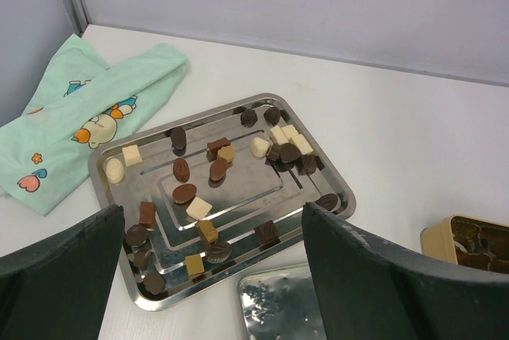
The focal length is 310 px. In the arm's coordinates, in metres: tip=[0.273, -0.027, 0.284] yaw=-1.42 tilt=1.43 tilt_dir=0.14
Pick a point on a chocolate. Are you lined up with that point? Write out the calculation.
Chocolate: pixel (181, 170)
Spot straight below the gripper: (200, 298)
Offset right in the image ≈ -0.032 m
Offset up in the image ≈ 0.177 m
Image right, in the arm's axes = (cos(yaw), sin(yaw)) = (cos(-1.42), sin(-1.42)) = (0.150, -0.989)
Image up, in the arm's axes = (-sin(yaw), cos(yaw)) = (0.989, 0.150)
Move = offset right · image right + offset up · image up = -0.032 · (0.150, -0.989) + 0.177 · (0.989, 0.150) = (0.170, 0.058) m
Target = tip + move = (0.273, -0.027) + (0.170, 0.058) = (0.443, 0.031) m
Distance to move = √(0.170² + 0.058²) = 0.180 m
Lined up (within 0.02 m)? 0.180 ≥ 0.02, so no
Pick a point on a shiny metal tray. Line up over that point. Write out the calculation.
Shiny metal tray: pixel (264, 191)
Spot straight below the gripper: (200, 298)
Offset right in the image ≈ 0.095 m
Offset up in the image ≈ 0.150 m
Image right, in the arm's axes = (cos(yaw), sin(yaw)) = (cos(-1.42), sin(-1.42)) = (0.150, -0.989)
Image up, in the arm's axes = (-sin(yaw), cos(yaw)) = (0.989, 0.150)
Move = offset right · image right + offset up · image up = 0.095 · (0.150, -0.989) + 0.150 · (0.989, 0.150) = (0.163, -0.071) m
Target = tip + move = (0.273, -0.027) + (0.163, -0.071) = (0.436, -0.098) m
Distance to move = √(0.163² + (-0.071)²) = 0.178 m
Lined up already (within 0.02 m)? 0.178 ≥ 0.02, so no
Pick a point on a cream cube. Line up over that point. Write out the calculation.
Cream cube: pixel (300, 142)
Spot straight below the gripper: (200, 298)
Offset right in the image ≈ 0.157 m
Offset up in the image ≈ 0.233 m
Image right, in the arm's axes = (cos(yaw), sin(yaw)) = (cos(-1.42), sin(-1.42)) = (0.150, -0.989)
Image up, in the arm's axes = (-sin(yaw), cos(yaw)) = (0.989, 0.150)
Move = offset right · image right + offset up · image up = 0.157 · (0.150, -0.989) + 0.233 · (0.989, 0.150) = (0.254, -0.120) m
Target = tip + move = (0.273, -0.027) + (0.254, -0.120) = (0.527, -0.147) m
Distance to move = √(0.254² + (-0.120)²) = 0.281 m
Lined up already (within 0.02 m)? 0.281 ≥ 0.02, so no
